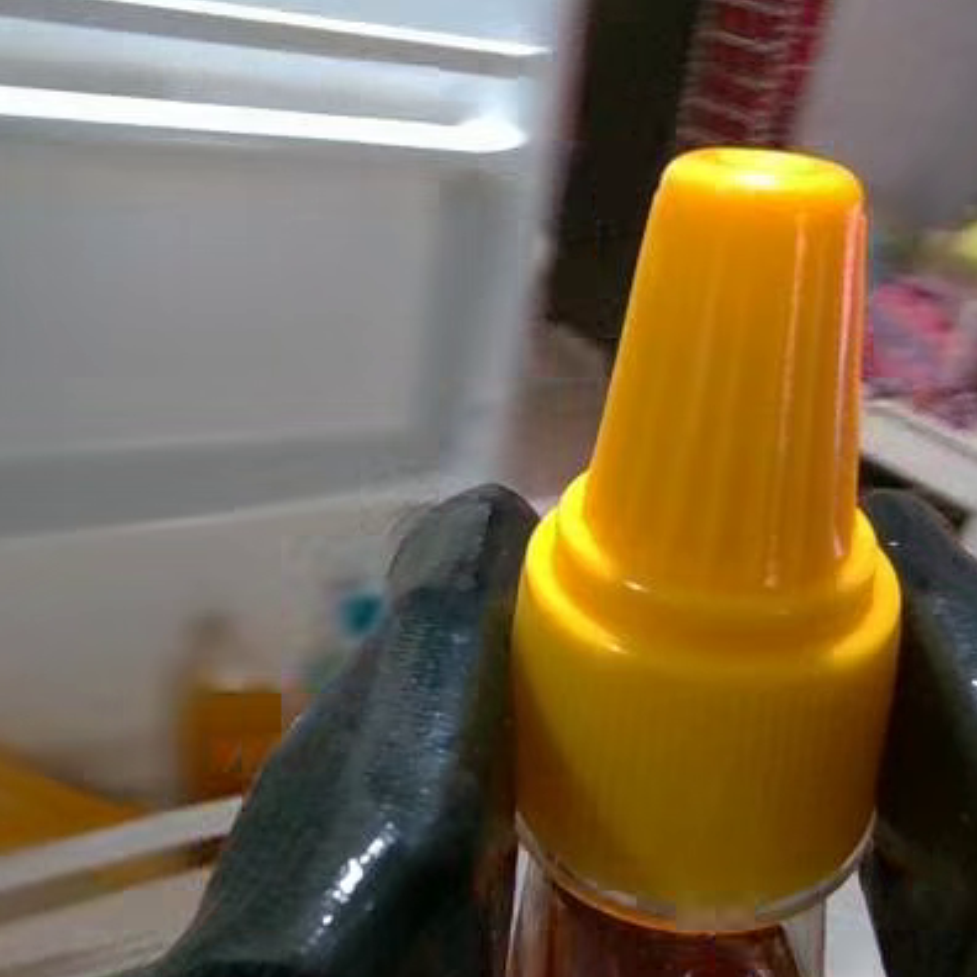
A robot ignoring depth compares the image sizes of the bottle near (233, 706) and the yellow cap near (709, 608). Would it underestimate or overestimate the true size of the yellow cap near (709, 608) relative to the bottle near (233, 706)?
overestimate
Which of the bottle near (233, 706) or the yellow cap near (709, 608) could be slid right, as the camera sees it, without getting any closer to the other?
the yellow cap
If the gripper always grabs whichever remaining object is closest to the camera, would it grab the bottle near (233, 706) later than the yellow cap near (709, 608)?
yes
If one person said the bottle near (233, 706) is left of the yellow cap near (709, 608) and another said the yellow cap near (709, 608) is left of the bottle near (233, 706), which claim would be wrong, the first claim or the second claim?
the second claim
